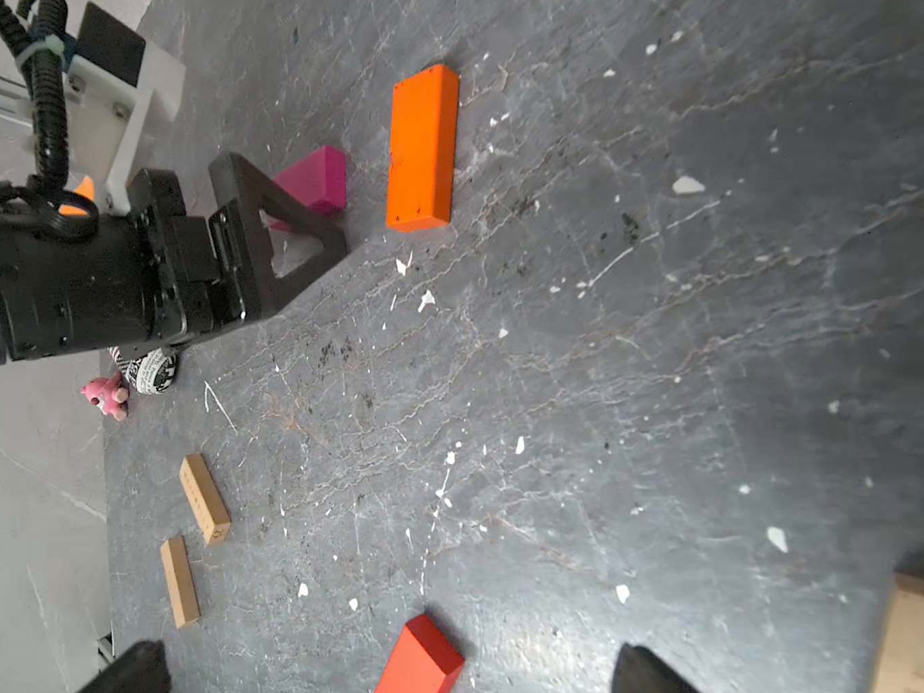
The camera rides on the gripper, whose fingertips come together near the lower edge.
end effector to the orange block at pixel column 422, row 143 axial	17 centimetres.
the orange block at pixel column 422, row 143 lateral position vs fingertips	1 centimetre right.
Camera frame vertical offset sign from the gripper's centerline for the orange block at pixel column 422, row 143	Up.
